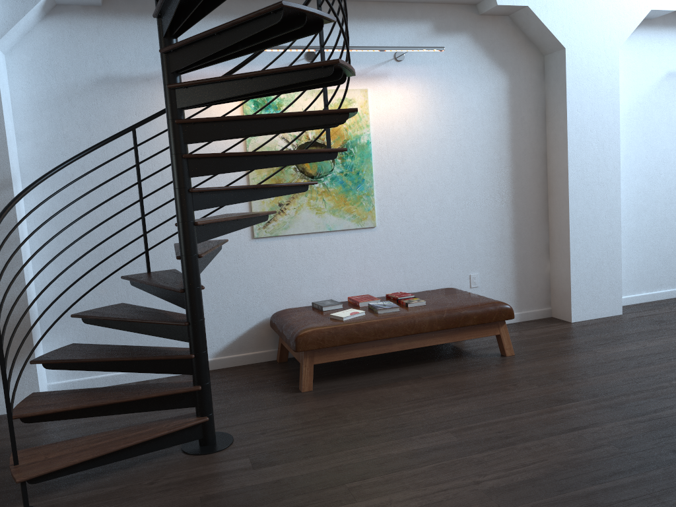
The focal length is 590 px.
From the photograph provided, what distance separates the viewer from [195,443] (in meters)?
3.43

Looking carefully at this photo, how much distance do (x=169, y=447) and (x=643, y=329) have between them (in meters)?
4.14

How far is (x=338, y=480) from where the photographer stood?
9.49 ft

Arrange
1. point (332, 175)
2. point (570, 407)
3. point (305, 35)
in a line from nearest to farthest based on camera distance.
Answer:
point (305, 35)
point (570, 407)
point (332, 175)

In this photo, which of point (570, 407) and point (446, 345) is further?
point (446, 345)

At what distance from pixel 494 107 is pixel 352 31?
1524 millimetres

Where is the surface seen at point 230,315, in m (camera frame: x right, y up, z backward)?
(-0.89, -0.52, -4.88)

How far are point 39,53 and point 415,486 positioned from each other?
3.92m

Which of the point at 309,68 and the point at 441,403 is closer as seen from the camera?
the point at 309,68

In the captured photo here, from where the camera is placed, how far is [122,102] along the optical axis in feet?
14.7

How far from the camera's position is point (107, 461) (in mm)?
3041

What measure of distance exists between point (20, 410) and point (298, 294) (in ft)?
7.84

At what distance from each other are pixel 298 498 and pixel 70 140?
317 centimetres

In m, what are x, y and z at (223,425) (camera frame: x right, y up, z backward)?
(-0.72, -1.08, -3.68)

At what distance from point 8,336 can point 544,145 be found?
4.87 meters

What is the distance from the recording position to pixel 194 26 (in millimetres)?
4595

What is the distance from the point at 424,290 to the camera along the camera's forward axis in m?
5.42

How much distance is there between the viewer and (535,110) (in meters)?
5.60

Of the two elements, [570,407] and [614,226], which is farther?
[614,226]

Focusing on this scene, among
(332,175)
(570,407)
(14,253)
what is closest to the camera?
(14,253)

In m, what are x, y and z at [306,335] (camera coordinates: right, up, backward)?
(-0.22, -0.58, -4.15)

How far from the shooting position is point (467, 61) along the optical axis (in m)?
5.34

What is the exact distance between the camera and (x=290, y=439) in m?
3.41
